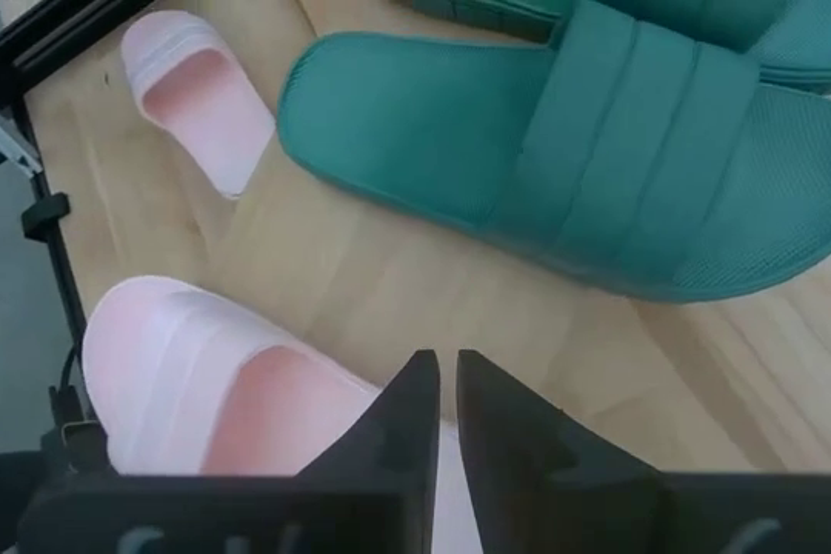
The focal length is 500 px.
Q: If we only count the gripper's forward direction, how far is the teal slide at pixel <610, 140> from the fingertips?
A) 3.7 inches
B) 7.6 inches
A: A
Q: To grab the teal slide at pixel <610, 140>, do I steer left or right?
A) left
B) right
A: B
